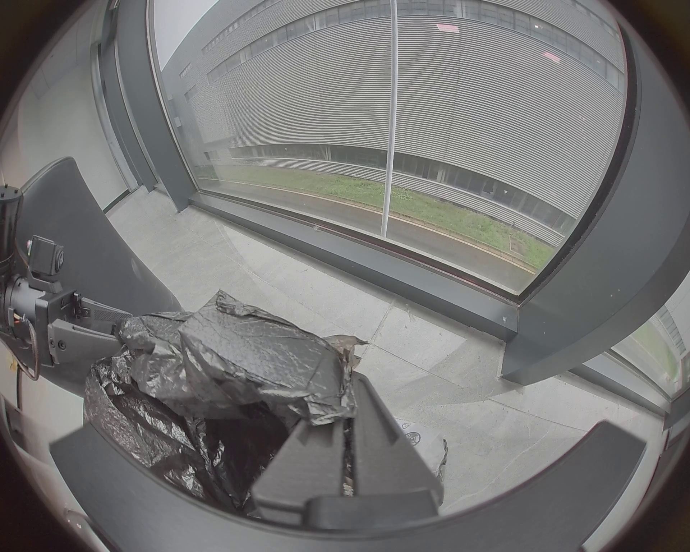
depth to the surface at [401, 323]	34.7 cm
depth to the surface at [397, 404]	26.1 cm
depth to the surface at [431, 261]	37.5 cm
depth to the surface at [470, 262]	33.9 cm
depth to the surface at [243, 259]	48.7 cm
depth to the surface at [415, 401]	26.0 cm
